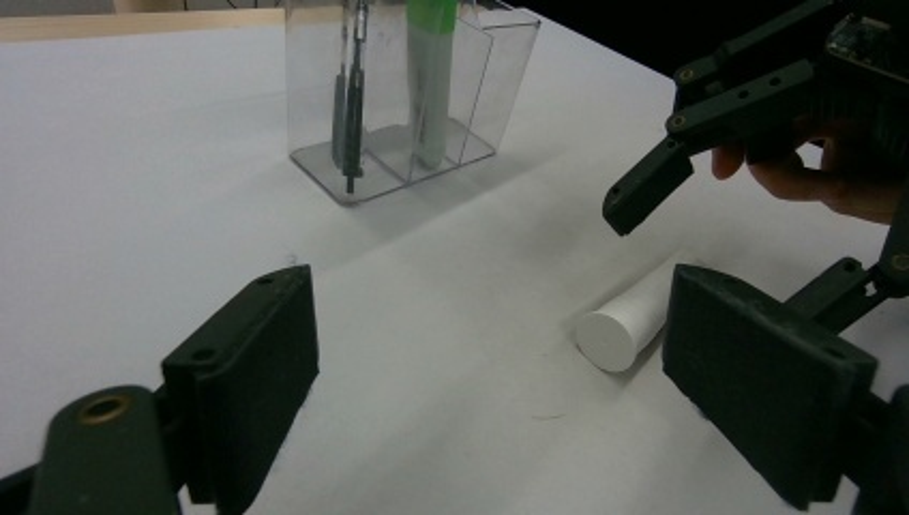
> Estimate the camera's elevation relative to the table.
approx. 0.154 m
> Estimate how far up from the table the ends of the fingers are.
approx. 0.075 m
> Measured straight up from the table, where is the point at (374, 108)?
approx. 0.055 m
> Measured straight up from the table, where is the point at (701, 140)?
approx. 0.087 m
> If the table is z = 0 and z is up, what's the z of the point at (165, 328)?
approx. 0.000 m
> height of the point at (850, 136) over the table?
approx. 0.098 m
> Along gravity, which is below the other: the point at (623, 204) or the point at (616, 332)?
the point at (616, 332)
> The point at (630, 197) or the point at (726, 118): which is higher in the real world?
the point at (726, 118)
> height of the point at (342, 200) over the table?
approx. 0.000 m
